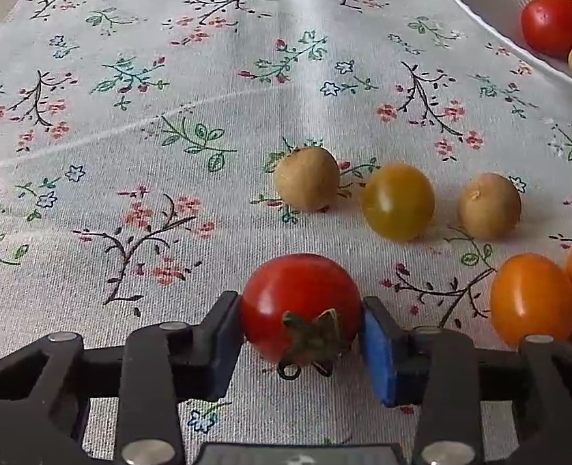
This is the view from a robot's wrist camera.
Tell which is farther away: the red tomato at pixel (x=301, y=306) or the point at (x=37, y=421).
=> the red tomato at pixel (x=301, y=306)
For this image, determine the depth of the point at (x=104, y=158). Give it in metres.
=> about 0.209 metres
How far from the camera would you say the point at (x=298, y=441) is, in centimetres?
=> about 14.9 centimetres
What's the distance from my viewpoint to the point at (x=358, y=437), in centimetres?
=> about 15.0 centimetres
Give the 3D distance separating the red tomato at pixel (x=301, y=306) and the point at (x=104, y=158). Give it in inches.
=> about 4.7 inches
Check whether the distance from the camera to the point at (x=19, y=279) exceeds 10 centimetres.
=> yes
